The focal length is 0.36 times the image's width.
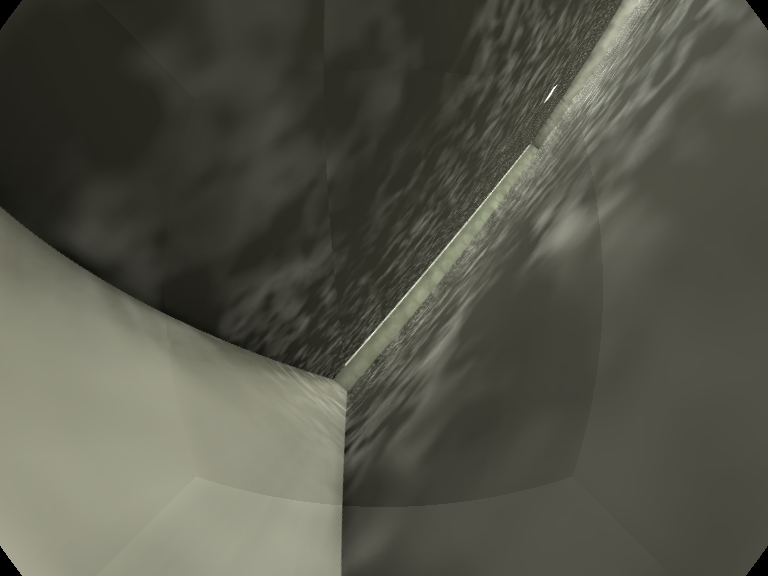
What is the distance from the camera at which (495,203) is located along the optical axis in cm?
198.6

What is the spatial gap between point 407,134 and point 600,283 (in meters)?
0.16

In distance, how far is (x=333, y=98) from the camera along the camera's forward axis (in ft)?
0.30

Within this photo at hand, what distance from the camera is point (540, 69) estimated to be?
1.086ft

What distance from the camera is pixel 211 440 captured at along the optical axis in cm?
5.1

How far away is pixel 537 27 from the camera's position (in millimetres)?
176

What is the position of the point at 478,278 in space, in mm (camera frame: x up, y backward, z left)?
(7, -210, -74)

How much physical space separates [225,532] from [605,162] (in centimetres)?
15.3

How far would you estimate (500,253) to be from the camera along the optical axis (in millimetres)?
194

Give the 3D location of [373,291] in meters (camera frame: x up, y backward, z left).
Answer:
(-0.006, -0.512, 0.019)

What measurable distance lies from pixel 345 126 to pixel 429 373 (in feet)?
0.40

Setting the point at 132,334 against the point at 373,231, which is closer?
the point at 132,334

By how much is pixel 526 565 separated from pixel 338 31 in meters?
0.13

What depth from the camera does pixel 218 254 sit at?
10.2 centimetres

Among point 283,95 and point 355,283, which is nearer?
point 283,95

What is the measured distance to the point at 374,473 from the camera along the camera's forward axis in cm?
7.6

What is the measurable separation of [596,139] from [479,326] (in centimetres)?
13.3

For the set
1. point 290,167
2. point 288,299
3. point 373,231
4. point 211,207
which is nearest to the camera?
point 211,207

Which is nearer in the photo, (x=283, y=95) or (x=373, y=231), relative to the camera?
(x=283, y=95)

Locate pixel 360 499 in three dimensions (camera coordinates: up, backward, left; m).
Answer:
(-0.062, -0.065, 0.007)

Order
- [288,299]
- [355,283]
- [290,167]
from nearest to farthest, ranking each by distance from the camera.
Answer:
[290,167]
[288,299]
[355,283]

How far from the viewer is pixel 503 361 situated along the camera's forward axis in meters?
0.06

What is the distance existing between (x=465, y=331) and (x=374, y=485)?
0.257 ft
